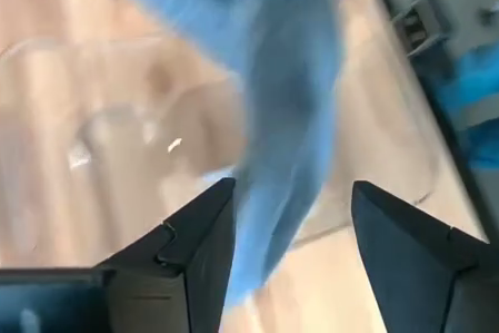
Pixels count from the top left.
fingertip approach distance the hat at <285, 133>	5.4cm.
